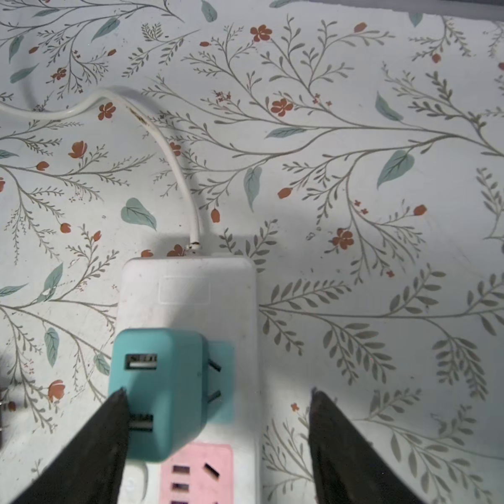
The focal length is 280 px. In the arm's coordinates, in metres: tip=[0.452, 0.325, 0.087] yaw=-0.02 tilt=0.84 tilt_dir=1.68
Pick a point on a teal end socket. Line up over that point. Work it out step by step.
Teal end socket: pixel (223, 412)
Going straight down, the gripper lands at: (230, 392)
Gap right in the image ≈ -0.003 m
Gap up in the image ≈ -0.008 m
Image right, in the arm's axes = (cos(yaw), sin(yaw)) = (cos(-0.02), sin(-0.02)) = (1.000, -0.020)
Image up, in the arm's axes = (-sin(yaw), cos(yaw)) = (0.020, 1.000)
Move = gap right · image right + gap up · image up = -0.003 · (1.000, -0.020) + (-0.008) · (0.020, 1.000) = (-0.003, -0.008) m
Target = tip + move = (0.452, 0.325) + (-0.003, -0.008) = (0.449, 0.317) m
Length of the move = √((-0.003)² + (-0.008)²) = 0.009 m
Lined up to begin with (within 0.02 m)? 0.009 < 0.02, so yes
